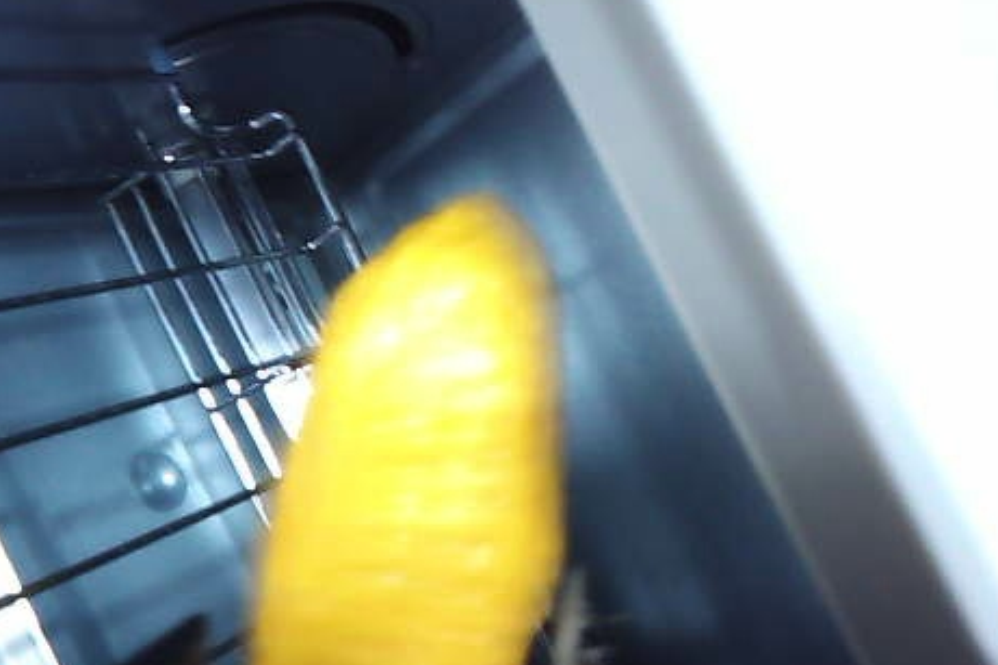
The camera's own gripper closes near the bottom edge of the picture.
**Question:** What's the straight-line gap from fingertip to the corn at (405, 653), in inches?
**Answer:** roughly 0.7 in

